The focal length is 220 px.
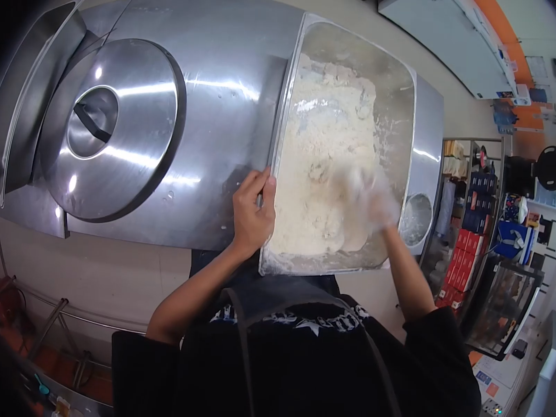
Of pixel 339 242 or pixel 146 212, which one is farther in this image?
pixel 339 242

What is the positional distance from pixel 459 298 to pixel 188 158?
2236 mm

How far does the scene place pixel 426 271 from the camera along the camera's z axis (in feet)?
6.794

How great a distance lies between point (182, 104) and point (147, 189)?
0.627 feet

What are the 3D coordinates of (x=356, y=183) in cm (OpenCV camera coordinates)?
(14.4, -4.6, 37.5)

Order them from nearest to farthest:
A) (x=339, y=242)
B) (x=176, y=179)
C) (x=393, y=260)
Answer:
(x=393, y=260) → (x=176, y=179) → (x=339, y=242)

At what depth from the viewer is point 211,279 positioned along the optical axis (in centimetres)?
32.2

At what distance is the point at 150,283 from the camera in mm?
1250

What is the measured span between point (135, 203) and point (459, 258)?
86.58 inches

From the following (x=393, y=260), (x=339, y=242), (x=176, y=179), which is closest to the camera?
(x=393, y=260)

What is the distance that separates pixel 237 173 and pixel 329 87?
31.9 cm

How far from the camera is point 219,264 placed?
0.333 metres

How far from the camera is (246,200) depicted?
313 millimetres

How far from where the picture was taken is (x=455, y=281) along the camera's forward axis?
1340mm

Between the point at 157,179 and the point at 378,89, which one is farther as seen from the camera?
the point at 378,89

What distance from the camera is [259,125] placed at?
0.509 metres

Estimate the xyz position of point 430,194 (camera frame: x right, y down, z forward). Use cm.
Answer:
(55.4, -5.7, 63.9)

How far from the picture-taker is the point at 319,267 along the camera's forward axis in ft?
1.319

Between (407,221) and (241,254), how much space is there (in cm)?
59.1

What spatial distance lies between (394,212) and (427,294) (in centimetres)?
19.0

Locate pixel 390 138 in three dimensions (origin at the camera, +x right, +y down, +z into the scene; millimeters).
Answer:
(282, -182, 471)

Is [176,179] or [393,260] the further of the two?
[176,179]

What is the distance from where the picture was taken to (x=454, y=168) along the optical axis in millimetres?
1479
